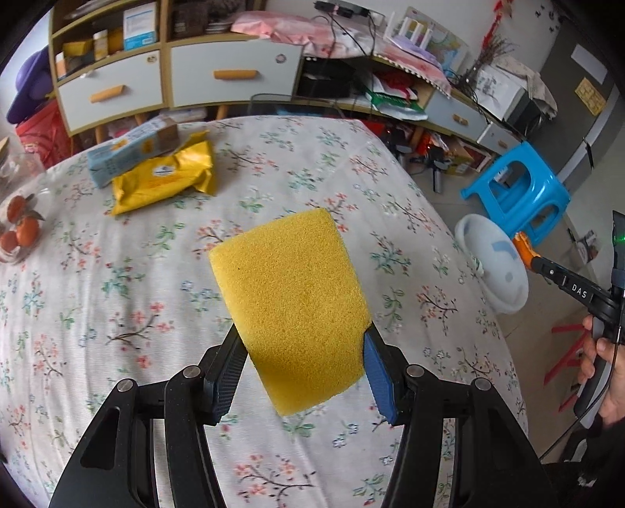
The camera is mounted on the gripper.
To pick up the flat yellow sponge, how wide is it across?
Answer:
56 millimetres
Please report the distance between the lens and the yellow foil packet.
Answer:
210 millimetres
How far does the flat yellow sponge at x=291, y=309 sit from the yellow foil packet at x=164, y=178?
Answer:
212 millimetres
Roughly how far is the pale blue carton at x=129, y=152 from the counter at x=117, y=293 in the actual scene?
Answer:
160 millimetres
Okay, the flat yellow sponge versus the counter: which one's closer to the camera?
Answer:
the flat yellow sponge
